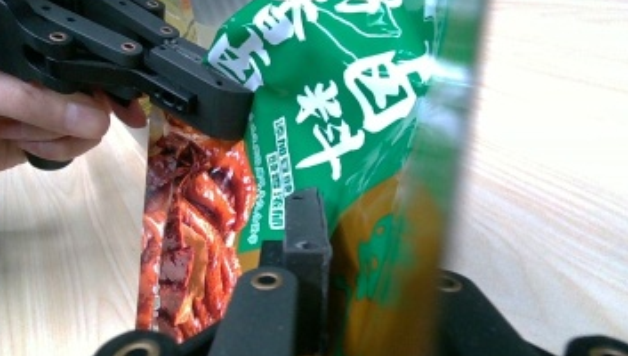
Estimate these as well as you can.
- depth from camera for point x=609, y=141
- approx. 22.8 cm
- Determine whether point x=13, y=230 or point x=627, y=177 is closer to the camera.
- point x=627, y=177
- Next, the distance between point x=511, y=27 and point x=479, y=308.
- approx. 35.9 cm
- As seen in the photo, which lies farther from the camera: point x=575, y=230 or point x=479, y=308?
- point x=575, y=230
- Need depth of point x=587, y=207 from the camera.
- approx. 19.9 cm
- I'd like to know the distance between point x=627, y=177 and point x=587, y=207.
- approx. 3.0 cm
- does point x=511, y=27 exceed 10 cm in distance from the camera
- yes
